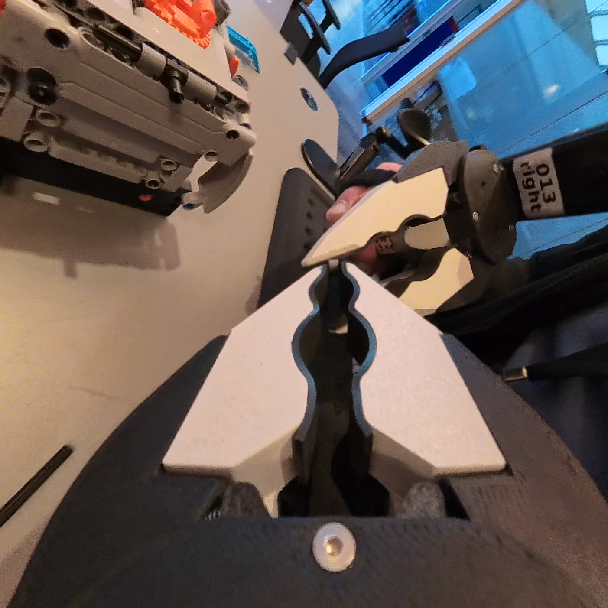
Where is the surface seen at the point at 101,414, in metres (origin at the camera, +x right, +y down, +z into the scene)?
(-0.091, 0.051, 0.169)

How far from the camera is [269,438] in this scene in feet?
0.23

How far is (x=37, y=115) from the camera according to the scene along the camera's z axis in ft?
0.47

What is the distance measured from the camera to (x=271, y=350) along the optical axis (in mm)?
91

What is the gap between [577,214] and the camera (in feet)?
0.61

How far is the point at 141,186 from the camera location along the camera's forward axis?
0.21 metres

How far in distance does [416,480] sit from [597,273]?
0.993ft

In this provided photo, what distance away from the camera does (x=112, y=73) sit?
0.13m

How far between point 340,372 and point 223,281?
0.380 ft

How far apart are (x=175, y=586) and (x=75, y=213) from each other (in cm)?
20.0

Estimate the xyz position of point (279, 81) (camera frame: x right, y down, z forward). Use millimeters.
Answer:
(-28, -277, 442)

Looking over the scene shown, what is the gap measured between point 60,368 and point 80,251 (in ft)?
0.20

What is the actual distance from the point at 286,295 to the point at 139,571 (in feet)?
0.25

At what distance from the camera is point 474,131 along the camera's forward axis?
359.4 cm

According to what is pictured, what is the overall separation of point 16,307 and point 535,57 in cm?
458.3

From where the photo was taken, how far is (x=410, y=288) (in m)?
0.18

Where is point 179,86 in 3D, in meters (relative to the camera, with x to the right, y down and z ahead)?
(-0.044, -0.078, 0.131)

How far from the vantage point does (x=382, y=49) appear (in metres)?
1.86
